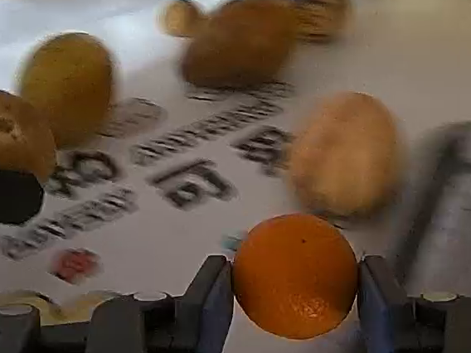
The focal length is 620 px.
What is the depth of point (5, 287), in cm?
22.9
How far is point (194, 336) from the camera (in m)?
0.101
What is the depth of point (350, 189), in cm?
25.3
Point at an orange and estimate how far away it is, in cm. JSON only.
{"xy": [297, 273], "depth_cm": 14.1}
